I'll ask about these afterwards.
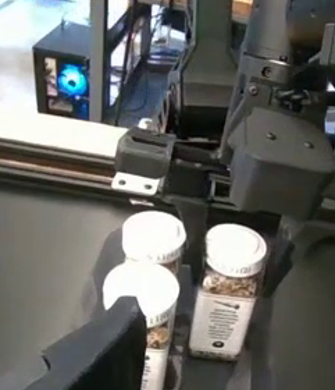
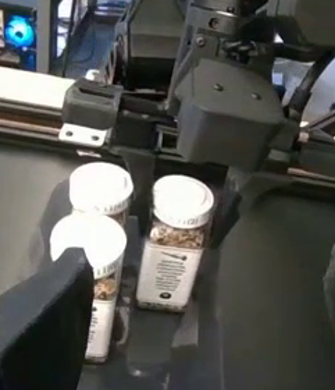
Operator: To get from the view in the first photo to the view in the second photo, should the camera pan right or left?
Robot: right
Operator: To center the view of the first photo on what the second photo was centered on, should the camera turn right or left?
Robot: right
